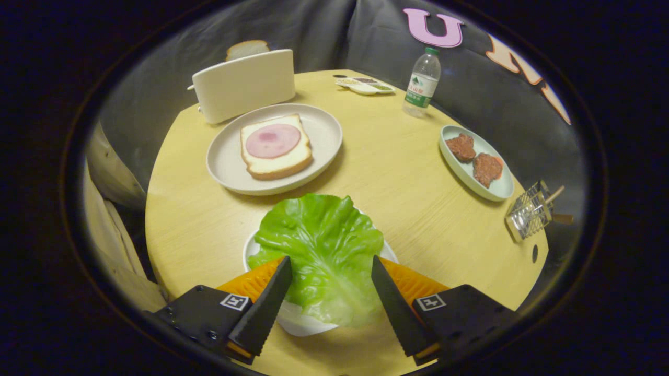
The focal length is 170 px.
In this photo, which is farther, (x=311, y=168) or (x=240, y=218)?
(x=311, y=168)

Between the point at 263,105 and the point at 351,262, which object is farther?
the point at 263,105

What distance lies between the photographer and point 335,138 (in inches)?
8.99

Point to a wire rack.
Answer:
(531, 211)

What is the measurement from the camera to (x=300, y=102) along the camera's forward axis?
1.083 ft

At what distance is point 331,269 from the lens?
0.134 m

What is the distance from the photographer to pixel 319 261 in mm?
138

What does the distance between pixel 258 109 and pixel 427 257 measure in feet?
1.179

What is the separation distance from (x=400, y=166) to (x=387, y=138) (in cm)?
7.3

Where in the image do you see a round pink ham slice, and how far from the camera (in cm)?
(272, 141), 21.4 cm

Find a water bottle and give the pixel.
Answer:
(422,83)

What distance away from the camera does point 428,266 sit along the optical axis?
0.525 ft

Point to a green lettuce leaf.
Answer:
[321,251]

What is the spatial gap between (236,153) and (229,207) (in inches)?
3.85

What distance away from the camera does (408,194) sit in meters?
0.214

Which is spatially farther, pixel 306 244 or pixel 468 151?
pixel 468 151

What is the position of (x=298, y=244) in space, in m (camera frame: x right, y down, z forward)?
(-0.036, 0.051, 0.146)

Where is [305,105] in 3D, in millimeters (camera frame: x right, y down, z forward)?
(-57, -173, 250)

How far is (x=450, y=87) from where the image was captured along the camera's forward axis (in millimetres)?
350

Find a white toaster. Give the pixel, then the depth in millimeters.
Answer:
(243,83), 216 millimeters

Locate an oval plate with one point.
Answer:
(499, 191)

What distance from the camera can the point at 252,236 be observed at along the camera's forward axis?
15.8 centimetres

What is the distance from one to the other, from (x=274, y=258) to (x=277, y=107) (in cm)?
27.3
